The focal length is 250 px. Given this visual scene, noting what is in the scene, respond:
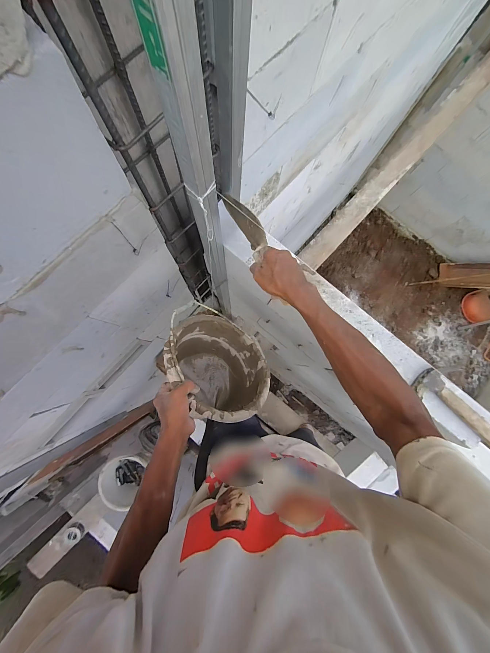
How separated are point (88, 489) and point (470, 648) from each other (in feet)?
6.877

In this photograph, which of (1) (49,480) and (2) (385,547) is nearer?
(2) (385,547)

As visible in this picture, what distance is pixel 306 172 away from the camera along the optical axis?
117.9cm

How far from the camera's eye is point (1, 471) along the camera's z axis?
0.892m

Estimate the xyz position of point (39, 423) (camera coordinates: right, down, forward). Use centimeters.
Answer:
(-68.9, 32.6, 85.1)

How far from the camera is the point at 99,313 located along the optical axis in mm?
630

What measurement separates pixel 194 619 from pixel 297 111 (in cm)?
95.5

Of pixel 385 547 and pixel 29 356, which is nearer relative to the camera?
pixel 385 547

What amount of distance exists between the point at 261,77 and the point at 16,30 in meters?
0.416

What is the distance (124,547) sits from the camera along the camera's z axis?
37.3cm

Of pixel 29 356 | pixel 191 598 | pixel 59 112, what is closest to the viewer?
pixel 191 598

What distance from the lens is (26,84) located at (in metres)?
0.230

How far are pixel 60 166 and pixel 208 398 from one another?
0.631m

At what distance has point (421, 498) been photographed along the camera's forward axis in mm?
252

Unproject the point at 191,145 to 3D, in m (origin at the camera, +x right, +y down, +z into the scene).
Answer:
(-0.064, -0.217, 0.303)

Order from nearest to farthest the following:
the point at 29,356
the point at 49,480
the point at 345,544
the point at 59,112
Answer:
1. the point at 345,544
2. the point at 59,112
3. the point at 29,356
4. the point at 49,480

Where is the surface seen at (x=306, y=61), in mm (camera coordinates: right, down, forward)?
(134, -574, 548)

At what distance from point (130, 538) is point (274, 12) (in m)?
0.833

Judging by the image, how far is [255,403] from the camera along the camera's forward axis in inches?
25.15

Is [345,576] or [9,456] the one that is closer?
[345,576]

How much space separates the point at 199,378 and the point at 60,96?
0.669 meters

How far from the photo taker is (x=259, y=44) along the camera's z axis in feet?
1.338

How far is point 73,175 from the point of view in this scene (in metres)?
0.329
